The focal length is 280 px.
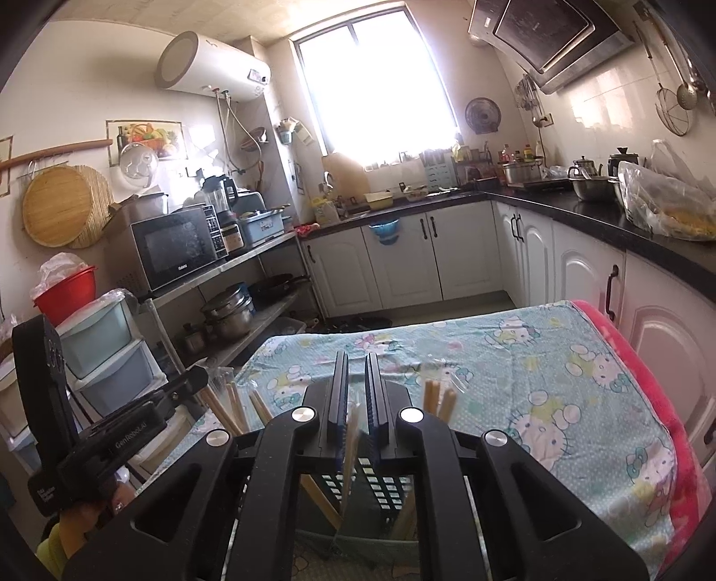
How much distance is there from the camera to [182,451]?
36.6cm

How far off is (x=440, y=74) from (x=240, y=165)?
5.700ft

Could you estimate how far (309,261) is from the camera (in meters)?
1.849

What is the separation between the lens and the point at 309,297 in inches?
75.01

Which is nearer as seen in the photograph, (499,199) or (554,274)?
(554,274)

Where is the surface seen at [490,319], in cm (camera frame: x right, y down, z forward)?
(28.0, 5.2, 52.2)

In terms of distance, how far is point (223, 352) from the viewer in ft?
3.589

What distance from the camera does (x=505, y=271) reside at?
1497 mm

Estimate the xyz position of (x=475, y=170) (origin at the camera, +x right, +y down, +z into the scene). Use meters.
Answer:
(0.868, -0.898, 1.723)

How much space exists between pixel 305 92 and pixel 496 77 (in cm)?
161.4

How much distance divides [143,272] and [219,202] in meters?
0.611

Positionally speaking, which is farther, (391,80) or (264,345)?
(391,80)

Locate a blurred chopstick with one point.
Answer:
[351,440]

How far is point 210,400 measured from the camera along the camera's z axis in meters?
0.188

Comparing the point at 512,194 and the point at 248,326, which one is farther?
the point at 248,326

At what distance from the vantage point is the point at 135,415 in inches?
3.93

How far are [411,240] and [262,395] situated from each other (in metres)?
1.353

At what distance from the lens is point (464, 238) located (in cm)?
153.9
